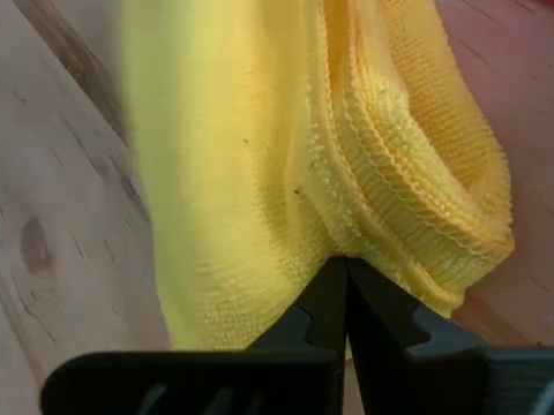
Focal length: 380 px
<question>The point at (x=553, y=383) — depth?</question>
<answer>3.3 centimeters.</answer>
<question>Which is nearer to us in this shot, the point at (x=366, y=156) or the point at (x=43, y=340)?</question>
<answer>The point at (x=366, y=156).</answer>
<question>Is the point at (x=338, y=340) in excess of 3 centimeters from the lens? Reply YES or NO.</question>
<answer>YES.</answer>
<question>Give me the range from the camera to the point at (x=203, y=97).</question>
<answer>12.8 centimeters.</answer>
